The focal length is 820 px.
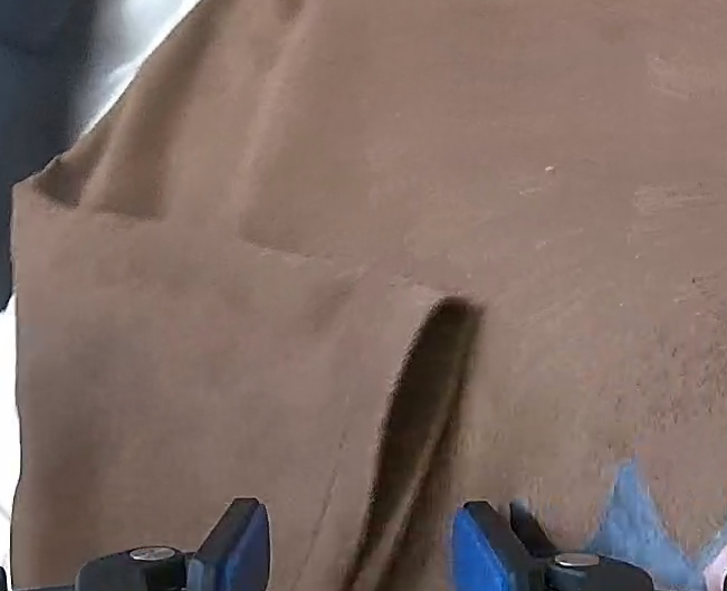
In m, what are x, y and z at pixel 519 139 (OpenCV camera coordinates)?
(0.033, -0.033, 0.171)

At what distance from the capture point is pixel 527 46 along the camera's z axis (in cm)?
17.7

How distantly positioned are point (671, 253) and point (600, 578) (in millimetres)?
69

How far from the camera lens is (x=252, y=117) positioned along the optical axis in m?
0.239

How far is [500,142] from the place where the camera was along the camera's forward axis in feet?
0.572

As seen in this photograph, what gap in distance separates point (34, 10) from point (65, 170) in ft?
0.228

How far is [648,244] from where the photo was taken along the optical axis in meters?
0.143

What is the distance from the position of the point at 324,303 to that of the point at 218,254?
4.3cm

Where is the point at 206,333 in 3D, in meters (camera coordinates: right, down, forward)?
(-0.040, 0.010, 0.209)

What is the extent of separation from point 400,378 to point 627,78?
7.5 cm

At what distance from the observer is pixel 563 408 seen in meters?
0.145

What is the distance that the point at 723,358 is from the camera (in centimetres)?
12.6

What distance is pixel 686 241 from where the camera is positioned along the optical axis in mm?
137

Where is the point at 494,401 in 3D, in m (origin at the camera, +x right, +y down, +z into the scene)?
(0.025, 0.020, 0.155)

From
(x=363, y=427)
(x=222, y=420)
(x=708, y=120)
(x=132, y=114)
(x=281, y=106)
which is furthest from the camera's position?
(x=132, y=114)

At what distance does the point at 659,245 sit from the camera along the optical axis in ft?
0.462

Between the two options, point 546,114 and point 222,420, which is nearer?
point 546,114

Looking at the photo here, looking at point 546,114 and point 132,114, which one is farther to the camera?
point 132,114

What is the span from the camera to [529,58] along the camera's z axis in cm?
17.5

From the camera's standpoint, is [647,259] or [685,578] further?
[647,259]

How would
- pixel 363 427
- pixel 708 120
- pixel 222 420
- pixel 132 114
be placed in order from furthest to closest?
1. pixel 132 114
2. pixel 222 420
3. pixel 363 427
4. pixel 708 120

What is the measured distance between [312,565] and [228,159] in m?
0.126

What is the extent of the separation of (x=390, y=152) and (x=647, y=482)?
10.2cm
